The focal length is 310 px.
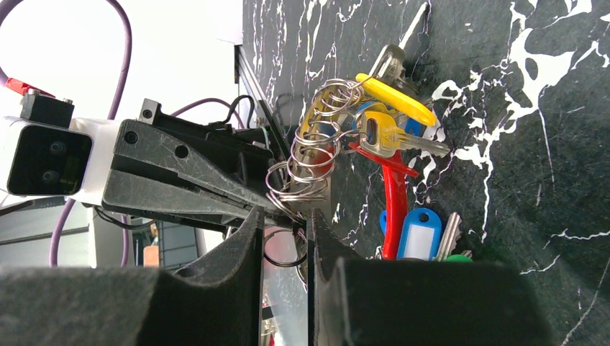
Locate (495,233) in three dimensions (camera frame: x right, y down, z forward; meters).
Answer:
(0.098, 0.029, 0.159)

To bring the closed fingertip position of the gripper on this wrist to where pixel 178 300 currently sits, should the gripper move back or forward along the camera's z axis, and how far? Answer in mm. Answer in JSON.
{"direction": "back", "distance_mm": 106}

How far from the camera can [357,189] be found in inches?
11.30

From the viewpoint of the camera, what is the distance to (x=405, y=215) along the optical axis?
195 millimetres

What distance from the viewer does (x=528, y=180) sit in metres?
0.14

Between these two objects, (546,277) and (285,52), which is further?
(285,52)

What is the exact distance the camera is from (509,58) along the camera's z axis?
5.53 inches

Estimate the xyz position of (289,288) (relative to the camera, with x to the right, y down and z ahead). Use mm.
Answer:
(-30, 209, 579)

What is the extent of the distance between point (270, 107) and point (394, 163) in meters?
0.40

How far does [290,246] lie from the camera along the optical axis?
0.53 metres

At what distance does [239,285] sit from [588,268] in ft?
0.45

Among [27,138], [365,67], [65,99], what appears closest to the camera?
[27,138]

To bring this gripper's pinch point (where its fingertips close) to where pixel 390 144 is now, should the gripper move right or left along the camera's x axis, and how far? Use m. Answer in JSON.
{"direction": "right", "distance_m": 0.050}

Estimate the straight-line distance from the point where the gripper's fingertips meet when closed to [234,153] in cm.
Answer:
8.2

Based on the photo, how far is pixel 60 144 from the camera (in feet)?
0.61

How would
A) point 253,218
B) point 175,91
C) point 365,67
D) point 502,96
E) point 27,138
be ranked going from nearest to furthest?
1. point 253,218
2. point 502,96
3. point 27,138
4. point 365,67
5. point 175,91

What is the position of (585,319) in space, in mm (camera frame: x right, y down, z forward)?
(114, 58, 126)

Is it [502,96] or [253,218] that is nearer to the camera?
[253,218]

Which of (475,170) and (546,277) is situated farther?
(475,170)

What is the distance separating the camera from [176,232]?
266.6 cm

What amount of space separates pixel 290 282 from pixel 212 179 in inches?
16.94

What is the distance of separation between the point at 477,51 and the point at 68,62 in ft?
2.45

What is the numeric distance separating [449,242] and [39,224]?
12.285 ft

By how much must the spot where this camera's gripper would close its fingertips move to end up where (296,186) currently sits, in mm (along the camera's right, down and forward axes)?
(3, -12, 11)

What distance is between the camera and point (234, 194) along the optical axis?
0.570 feet

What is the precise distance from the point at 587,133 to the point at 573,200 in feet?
0.09

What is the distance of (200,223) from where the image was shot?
0.22 metres
